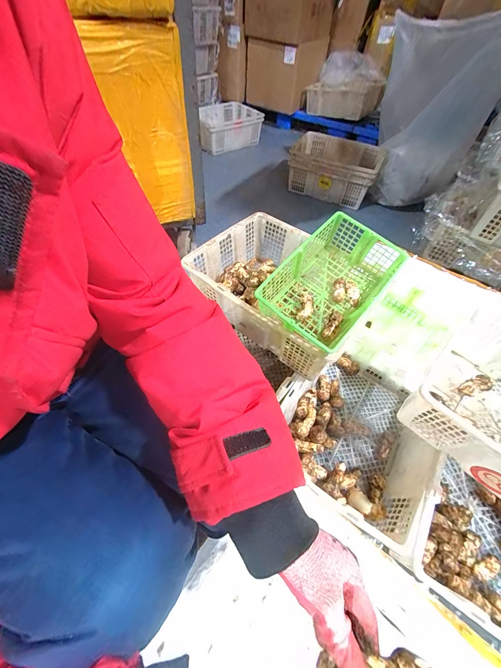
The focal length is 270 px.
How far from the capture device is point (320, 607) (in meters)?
0.212

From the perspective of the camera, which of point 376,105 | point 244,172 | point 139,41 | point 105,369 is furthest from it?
point 376,105

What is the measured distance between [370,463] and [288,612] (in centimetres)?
38.7

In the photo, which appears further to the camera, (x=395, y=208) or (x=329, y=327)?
(x=395, y=208)

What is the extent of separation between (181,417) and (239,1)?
104.39 inches

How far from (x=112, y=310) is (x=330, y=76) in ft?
9.298

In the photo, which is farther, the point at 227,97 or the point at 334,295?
the point at 227,97

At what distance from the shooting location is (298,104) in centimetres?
205.8

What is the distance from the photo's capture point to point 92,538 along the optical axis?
0.230 metres

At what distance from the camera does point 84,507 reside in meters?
0.246

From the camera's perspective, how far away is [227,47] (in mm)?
1911

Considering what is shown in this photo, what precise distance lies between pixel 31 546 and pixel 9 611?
5.2 centimetres

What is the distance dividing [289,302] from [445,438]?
0.446 m

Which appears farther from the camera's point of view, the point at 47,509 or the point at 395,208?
the point at 395,208

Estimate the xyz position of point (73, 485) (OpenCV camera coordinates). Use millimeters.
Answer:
(-169, 144, 258)

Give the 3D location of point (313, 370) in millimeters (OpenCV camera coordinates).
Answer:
(155, 90, 666)

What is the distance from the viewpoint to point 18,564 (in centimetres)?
21.8

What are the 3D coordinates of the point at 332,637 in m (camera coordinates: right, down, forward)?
(0.064, 0.238, 0.212)

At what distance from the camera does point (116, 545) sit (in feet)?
0.758

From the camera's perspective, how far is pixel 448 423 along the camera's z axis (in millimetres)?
517

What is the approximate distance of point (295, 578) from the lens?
0.220 metres

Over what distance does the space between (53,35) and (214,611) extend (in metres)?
0.742

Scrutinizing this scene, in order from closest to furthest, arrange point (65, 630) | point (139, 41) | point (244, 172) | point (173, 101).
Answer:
point (65, 630), point (139, 41), point (173, 101), point (244, 172)
